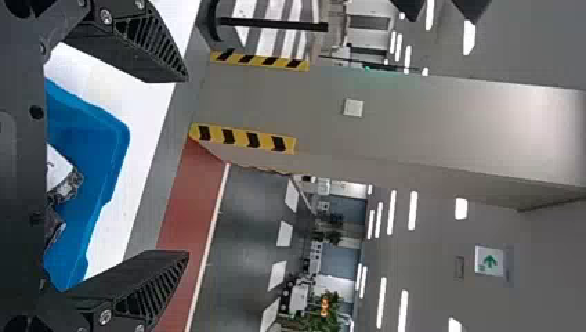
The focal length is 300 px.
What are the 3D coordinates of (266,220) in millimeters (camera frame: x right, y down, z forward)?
(-545, 964, 5168)

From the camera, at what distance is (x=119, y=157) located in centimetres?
45.1

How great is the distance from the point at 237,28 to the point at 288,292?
7261mm

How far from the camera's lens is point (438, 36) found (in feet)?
20.110

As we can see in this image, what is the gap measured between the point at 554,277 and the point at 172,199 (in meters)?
2.762

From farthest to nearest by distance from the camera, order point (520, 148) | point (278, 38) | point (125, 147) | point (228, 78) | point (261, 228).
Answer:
1. point (261, 228)
2. point (278, 38)
3. point (228, 78)
4. point (520, 148)
5. point (125, 147)

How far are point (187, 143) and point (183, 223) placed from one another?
65.9 cm

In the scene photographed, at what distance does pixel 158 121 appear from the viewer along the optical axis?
649mm

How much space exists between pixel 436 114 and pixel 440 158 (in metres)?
0.317

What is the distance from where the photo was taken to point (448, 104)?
204.3 cm

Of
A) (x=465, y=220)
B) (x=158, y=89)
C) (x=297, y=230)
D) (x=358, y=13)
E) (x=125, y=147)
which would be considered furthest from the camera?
(x=358, y=13)

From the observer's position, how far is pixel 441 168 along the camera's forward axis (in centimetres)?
194.2

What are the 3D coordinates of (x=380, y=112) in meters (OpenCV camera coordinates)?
(0.574, -0.359, 2.077)

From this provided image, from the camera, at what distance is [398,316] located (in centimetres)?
593.8

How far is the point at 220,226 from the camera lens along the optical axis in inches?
126.78

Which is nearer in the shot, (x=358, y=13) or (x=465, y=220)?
(x=465, y=220)

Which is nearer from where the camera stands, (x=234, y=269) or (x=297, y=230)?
(x=234, y=269)

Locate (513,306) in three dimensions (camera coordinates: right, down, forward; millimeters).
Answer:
(1768, 1163, 2439)

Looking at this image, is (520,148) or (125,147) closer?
(125,147)

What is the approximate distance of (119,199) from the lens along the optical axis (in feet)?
1.862

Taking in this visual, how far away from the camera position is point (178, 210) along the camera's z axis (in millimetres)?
2346

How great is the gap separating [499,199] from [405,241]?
14.144ft

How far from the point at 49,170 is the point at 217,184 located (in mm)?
2673
